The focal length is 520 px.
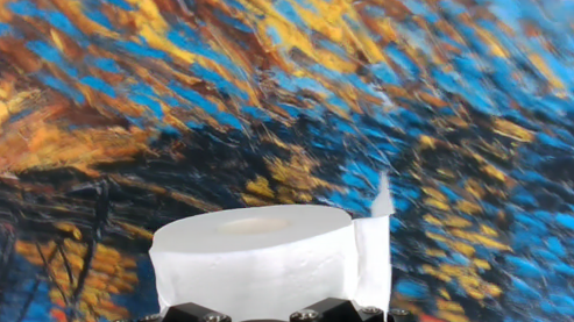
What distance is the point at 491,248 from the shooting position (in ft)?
1.289

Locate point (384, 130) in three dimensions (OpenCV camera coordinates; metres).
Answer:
(0.070, -0.022, 0.379)

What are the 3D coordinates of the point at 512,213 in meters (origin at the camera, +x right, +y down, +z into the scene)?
(0.166, 0.039, 0.395)

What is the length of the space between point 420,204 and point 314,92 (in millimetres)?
111

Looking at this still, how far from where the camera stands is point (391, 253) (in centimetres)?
38.1

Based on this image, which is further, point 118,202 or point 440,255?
point 440,255

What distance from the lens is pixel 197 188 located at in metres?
0.358

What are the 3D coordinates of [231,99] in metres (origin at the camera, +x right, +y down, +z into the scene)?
(-0.039, -0.042, 0.361)

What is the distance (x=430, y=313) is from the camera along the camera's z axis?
38.6 centimetres

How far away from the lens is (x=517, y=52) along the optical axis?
15.49 inches

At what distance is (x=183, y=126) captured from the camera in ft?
1.165

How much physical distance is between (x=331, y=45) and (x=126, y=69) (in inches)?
5.57

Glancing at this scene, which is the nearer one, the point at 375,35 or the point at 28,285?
the point at 28,285

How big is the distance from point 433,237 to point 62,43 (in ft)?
0.951

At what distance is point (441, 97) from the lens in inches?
15.16

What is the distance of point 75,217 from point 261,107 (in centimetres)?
14.6

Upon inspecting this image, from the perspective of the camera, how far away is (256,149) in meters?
0.364

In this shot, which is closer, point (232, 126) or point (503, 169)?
point (232, 126)

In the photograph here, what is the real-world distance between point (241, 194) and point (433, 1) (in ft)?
0.635

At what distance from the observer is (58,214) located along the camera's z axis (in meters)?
0.343

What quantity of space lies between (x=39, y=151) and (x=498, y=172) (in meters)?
0.322
